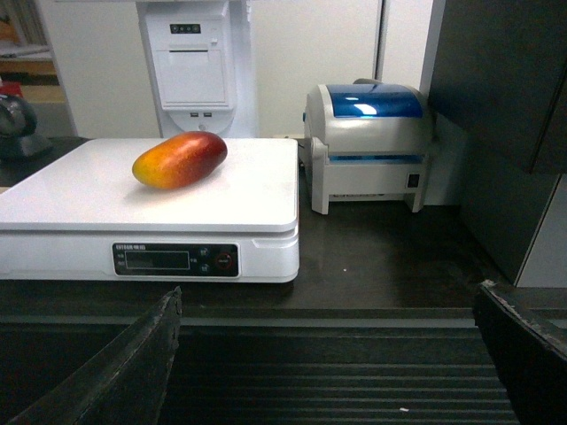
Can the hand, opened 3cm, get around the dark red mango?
no

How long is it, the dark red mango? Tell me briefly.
11.7cm or so.

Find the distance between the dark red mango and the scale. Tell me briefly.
Around 9.4cm.

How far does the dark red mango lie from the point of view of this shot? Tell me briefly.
That's 40.7cm.

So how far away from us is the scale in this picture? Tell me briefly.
Somewhere near 40.9cm.

